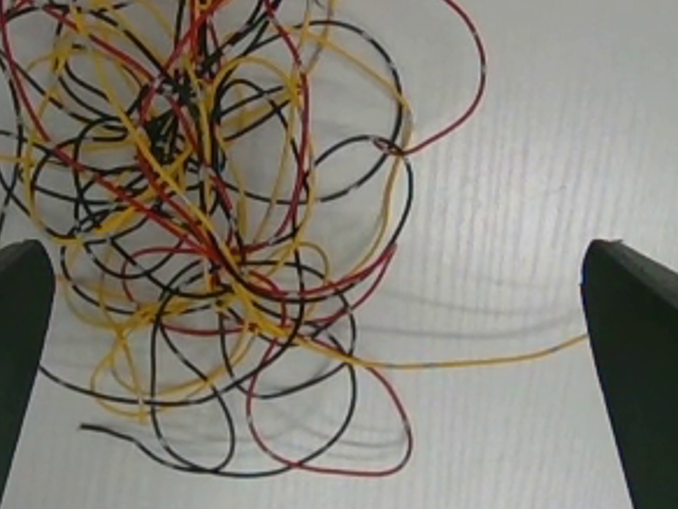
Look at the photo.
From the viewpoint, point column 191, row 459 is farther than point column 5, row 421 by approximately 7.2 in.
